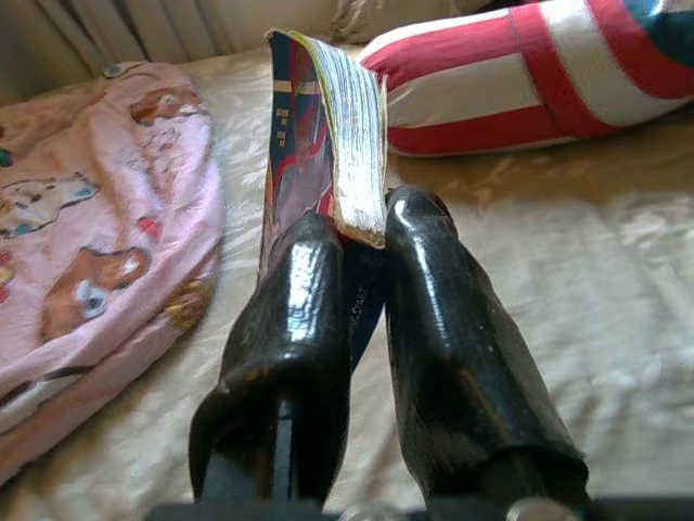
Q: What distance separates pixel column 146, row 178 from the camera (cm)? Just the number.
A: 76.5
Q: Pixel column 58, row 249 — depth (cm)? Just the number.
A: 68.3
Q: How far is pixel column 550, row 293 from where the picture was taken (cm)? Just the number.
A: 51.2
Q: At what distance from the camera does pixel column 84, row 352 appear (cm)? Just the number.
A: 45.8
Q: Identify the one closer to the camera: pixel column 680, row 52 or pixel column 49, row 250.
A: pixel column 680, row 52
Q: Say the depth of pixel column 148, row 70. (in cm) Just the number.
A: 104.5
